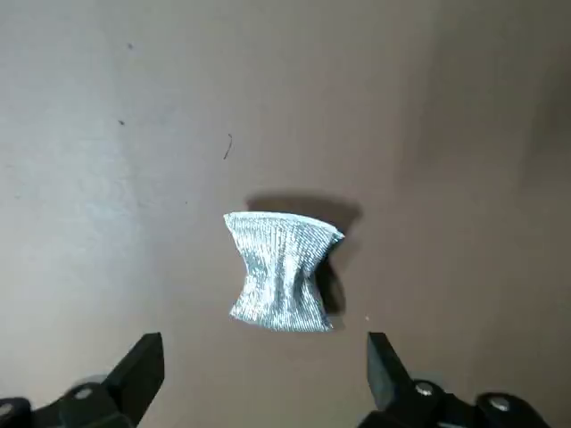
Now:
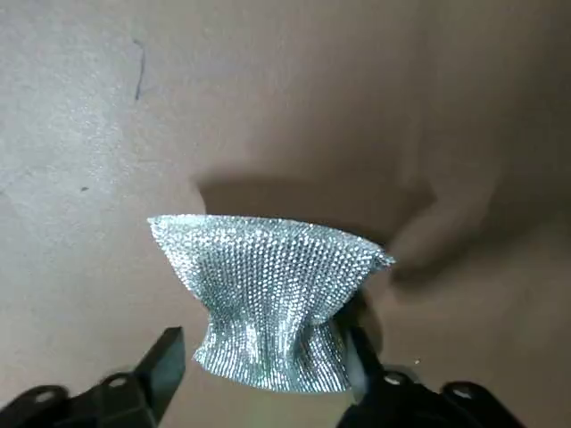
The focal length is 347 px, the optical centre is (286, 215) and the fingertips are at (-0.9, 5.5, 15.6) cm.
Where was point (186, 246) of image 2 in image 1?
[242, 228]
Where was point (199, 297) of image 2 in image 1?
[245, 257]
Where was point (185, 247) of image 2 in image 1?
[241, 228]
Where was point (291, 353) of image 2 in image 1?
[291, 294]
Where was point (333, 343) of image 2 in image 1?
[315, 293]
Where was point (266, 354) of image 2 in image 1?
[278, 295]
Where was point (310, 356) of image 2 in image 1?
[302, 297]
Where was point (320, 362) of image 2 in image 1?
[308, 302]
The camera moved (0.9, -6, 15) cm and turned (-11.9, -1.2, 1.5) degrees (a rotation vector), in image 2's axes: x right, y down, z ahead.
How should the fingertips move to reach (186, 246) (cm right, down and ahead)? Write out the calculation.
Match in image 1: (242, 228)
Lens distortion: small
With the camera's turn undone = (242, 228) rotated by (11.9, 1.2, -1.5) degrees = (248, 156)
Shift in y = 156 - 246 = -90 px
Pixels from centre = 156 - 215 = -59 px
Depth = (focal length × move down - pixels from centre × move ahead) / shift = (347 × (-6) - (-59) × 15) / (-90) = (-2082 - (-885)) / (-90) = -1197 / (-90) = 13.3 cm
Right of the camera = (x - centre x) × depth / focal length = (186 - 286) × 13.3 / 347 = -3.8 cm
Down from the camera = (y - centre y) × depth / focal length = (246 - 215) × 13.3 / 347 = 1.2 cm
Offset = (right, down, depth) - fingertips = (-3.8, 1.2, 13.3) - (-0.9, 5.5, 15.6) = (-2.9, -4.3, -2.3) cm
Between the fingers? no
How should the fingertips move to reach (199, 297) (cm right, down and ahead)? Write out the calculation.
Match in image 1: (245, 257)
Lens distortion: small
With the camera's turn undone = (245, 257) rotated by (11.9, 1.2, -1.5) degrees = (253, 186)
Shift in y = 186 - 297 = -111 px
Pixels from centre = 186 - 215 = -29 px
Depth = (focal length × move down - pixels from centre × move ahead) / shift = (347 × (-6) - (-29) × 15) / (-111) = (-2082 - (-435)) / (-111) = -1647 / (-111) = 14.8 cm
Right of the camera = (x - centre x) × depth / focal length = (199 - 286) × 14.8 / 347 = -3.7 cm
Down from the camera = (y - centre y) × depth / focal length = (297 - 215) × 14.8 / 347 = 3.5 cm
Offset = (right, down, depth) - fingertips = (-3.7, 3.5, 14.8) - (-0.9, 5.5, 15.6) = (-2.8, -2.0, -0.8) cm
Between the fingers? no
